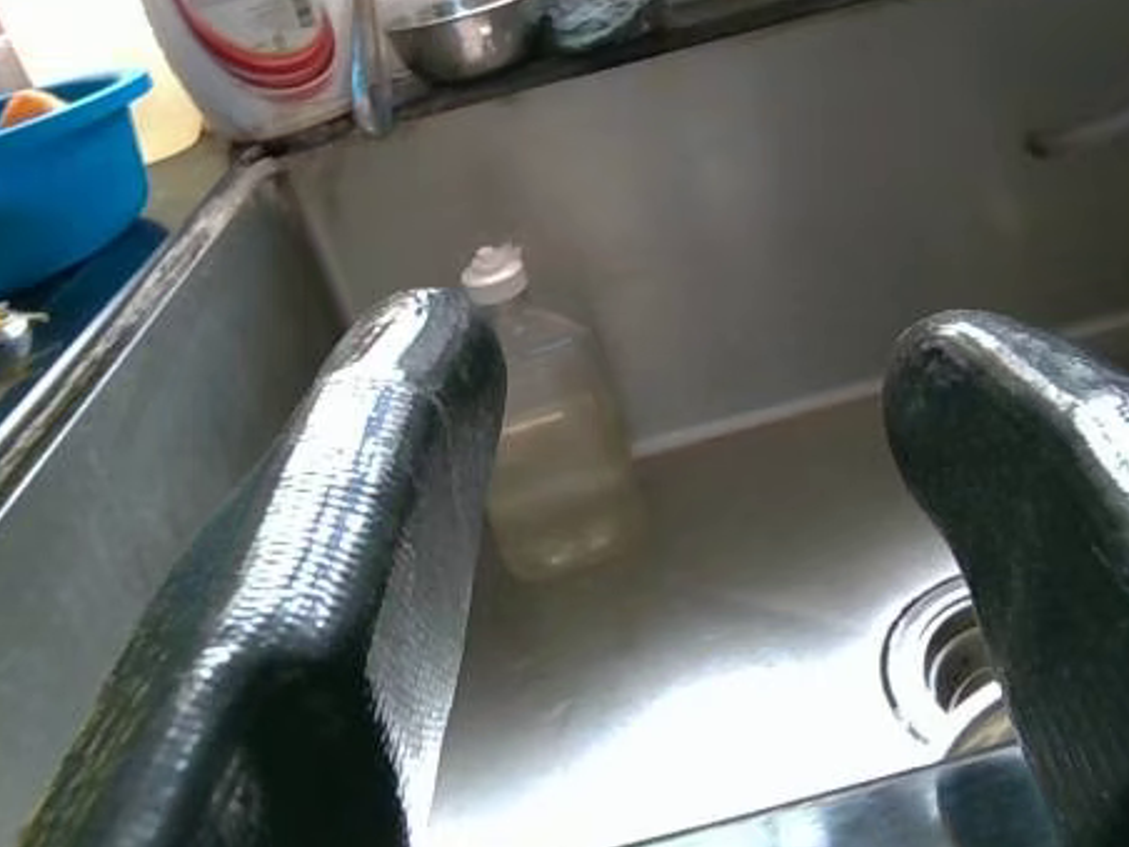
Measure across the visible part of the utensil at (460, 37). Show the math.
Real size ≈ 7.5 cm
Edges: (402, 57), (544, 10)
Size in the image = √((544 − 402)² + (57 − 10)²) = 150 px
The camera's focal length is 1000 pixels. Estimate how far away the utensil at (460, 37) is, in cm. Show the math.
Distance = focal length × real size / size in the image = 1000 × 7.5 / 150 = 50.0 cm
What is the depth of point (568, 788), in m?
0.410
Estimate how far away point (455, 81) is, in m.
0.496
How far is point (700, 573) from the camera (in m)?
0.502
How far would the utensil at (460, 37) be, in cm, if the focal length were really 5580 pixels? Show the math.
Distance = focal length × real size / size in the image = 5580 × 7.5 / 150 = 279.0 cm
